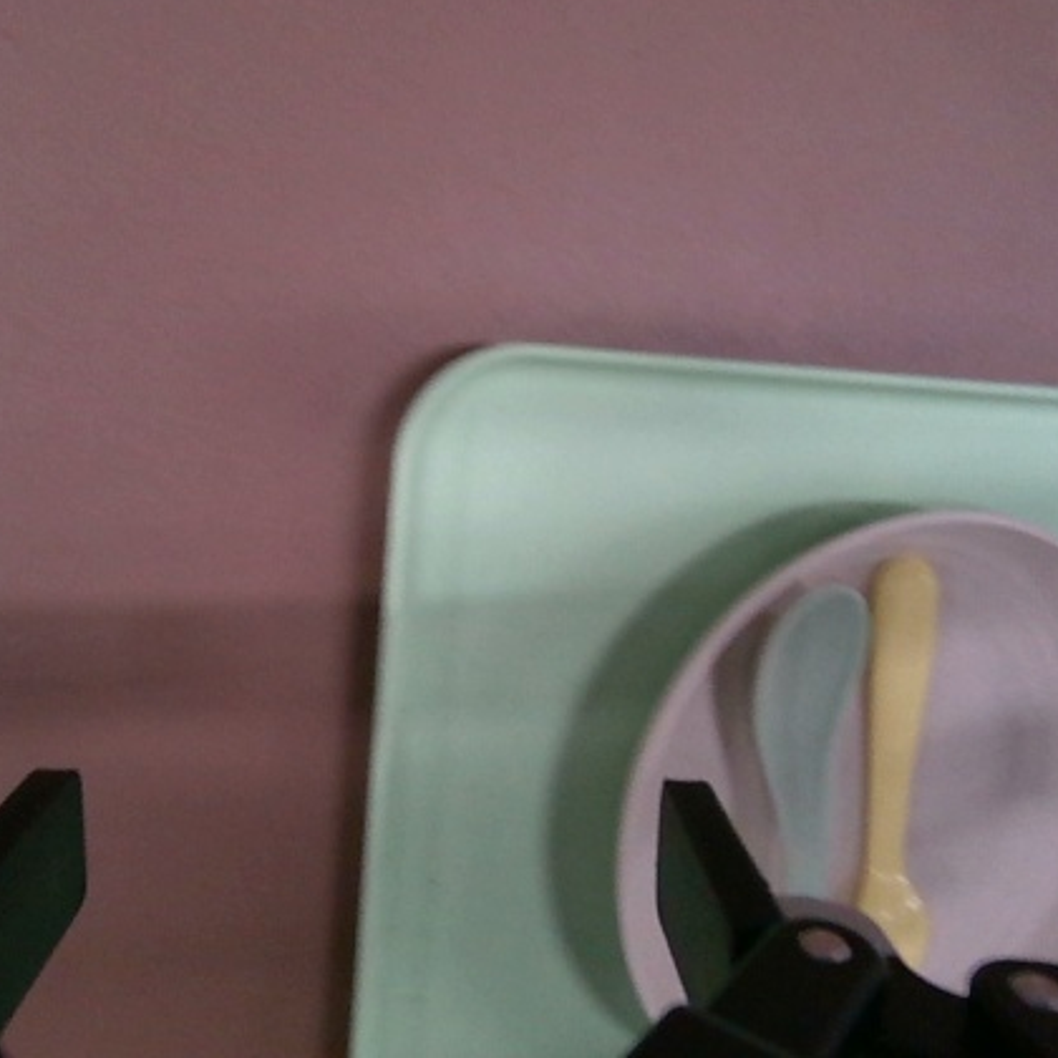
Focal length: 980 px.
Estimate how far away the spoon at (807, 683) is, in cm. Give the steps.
Real size ~ 8.0 cm
Opposite edges: (783, 836), (823, 587)
Apparent size = sqrt((823 - 783)**2 + (836 - 587)**2) = 252 px
Depth = focal length * real size / apparent size = 980 * 8.0 / 252 = 31.1 cm
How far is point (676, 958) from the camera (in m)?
0.14
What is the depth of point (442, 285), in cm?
26.1
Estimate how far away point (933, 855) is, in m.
0.33
